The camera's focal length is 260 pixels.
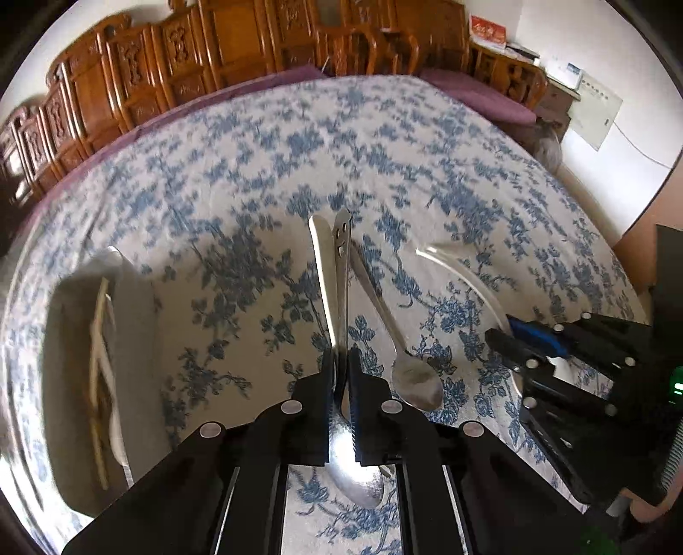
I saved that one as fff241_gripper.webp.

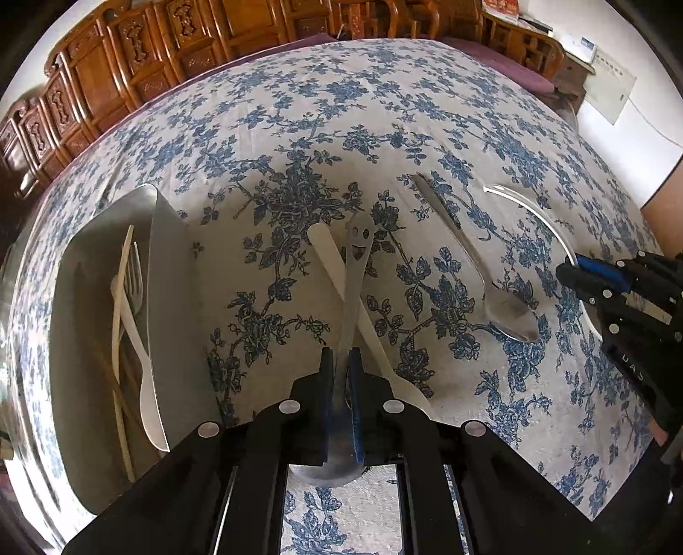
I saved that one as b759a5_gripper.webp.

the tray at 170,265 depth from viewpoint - 13 centimeters
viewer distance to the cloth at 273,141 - 21 centimeters
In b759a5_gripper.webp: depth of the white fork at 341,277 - 16 centimeters
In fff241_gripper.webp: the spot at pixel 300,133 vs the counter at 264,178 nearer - the counter at 264,178
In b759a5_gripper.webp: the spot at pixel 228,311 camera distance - 15 centimeters
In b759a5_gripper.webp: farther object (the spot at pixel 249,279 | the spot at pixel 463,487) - the spot at pixel 249,279
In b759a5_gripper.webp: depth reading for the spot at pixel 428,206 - 17 centimeters
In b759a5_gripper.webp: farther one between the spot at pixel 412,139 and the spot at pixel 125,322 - the spot at pixel 412,139
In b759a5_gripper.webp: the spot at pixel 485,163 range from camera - 19 centimeters
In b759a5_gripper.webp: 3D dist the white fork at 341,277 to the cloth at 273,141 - 16 centimeters
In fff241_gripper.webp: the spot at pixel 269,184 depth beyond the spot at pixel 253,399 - 10 centimeters
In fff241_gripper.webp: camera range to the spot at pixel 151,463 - 10 centimeters
